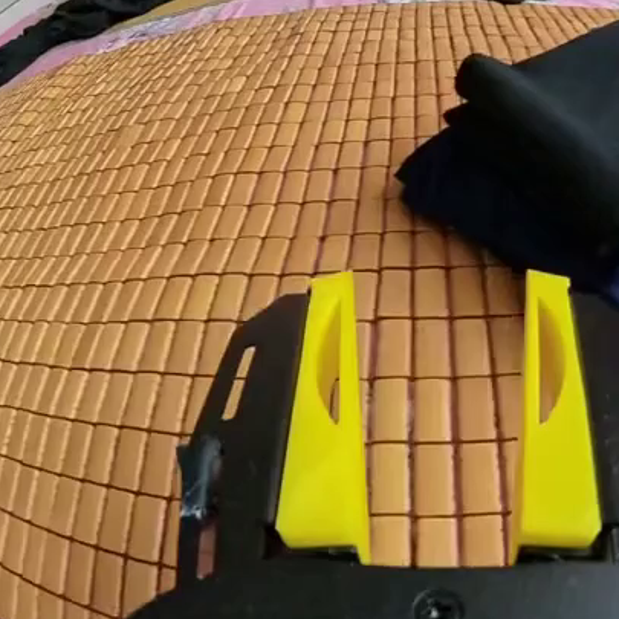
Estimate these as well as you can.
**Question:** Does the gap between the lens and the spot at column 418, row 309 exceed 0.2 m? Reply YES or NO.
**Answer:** YES

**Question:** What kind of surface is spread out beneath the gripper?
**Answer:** It is a tan mat made of many small rectangular tiles.

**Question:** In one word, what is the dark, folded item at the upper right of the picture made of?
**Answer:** Fabric

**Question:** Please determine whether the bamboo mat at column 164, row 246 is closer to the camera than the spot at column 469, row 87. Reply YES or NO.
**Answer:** NO

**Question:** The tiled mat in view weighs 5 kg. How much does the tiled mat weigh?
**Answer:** The tiled mat weighs 5 kg.

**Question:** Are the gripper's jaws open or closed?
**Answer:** They are open

